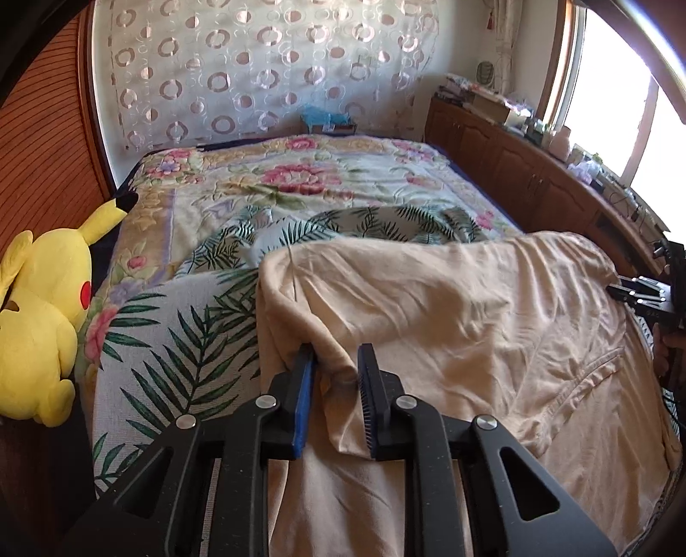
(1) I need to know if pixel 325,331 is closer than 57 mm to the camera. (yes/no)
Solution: no
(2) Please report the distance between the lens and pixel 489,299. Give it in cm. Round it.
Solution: 16 cm
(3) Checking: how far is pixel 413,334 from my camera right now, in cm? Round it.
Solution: 15 cm
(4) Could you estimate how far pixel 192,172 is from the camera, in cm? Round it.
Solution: 78 cm
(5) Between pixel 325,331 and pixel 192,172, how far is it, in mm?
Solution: 940 mm
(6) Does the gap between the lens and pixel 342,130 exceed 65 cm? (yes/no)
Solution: yes
